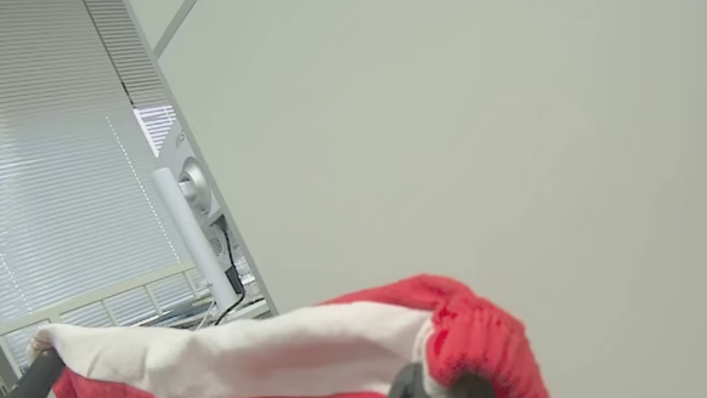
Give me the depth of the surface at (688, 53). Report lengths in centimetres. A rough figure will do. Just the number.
57
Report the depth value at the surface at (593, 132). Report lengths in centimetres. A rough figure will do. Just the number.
66
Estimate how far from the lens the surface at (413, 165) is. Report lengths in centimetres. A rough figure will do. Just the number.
71
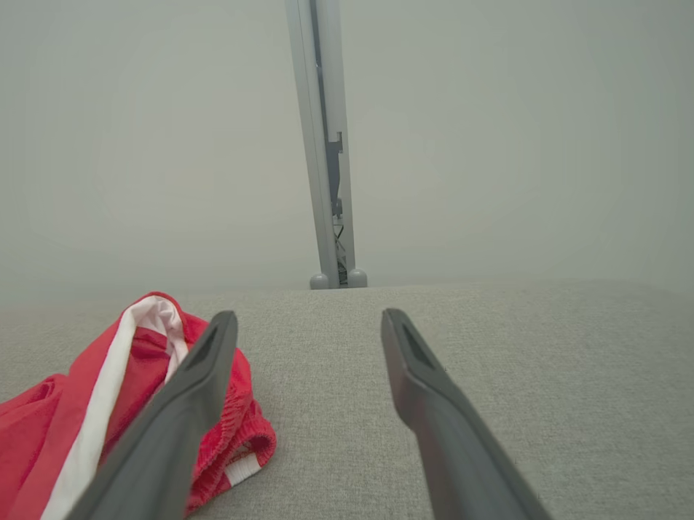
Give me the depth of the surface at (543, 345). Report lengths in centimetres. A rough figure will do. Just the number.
32
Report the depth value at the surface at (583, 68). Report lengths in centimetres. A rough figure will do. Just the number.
59
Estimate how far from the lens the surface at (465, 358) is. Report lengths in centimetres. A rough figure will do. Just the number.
30
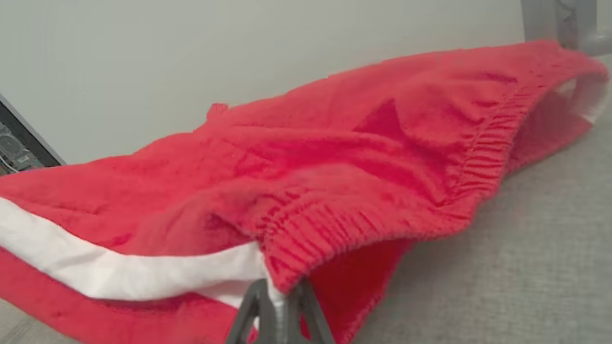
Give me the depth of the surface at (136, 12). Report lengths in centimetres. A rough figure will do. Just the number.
68
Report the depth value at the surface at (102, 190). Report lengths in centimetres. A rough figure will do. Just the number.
23
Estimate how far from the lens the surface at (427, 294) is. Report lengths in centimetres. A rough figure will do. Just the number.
15
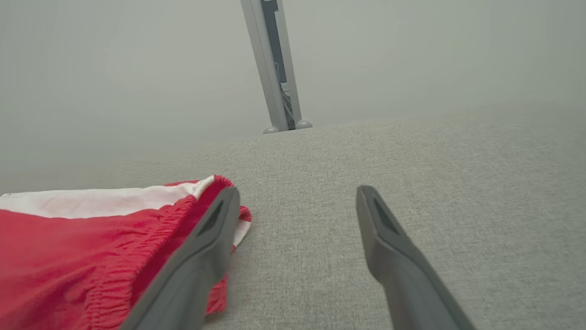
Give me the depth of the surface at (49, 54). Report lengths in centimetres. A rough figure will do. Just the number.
59
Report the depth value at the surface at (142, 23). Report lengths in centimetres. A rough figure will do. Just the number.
56
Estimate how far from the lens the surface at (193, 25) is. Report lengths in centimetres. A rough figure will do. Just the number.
57
